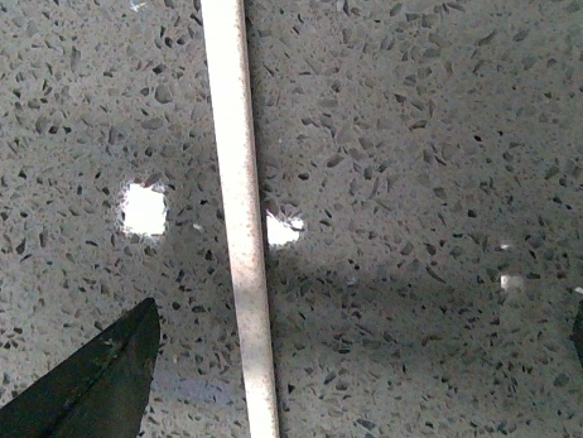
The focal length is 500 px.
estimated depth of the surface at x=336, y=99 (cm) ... 9.8
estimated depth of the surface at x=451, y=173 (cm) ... 9.9
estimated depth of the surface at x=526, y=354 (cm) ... 10.8
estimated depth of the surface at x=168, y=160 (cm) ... 10.5
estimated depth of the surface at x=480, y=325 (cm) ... 10.7
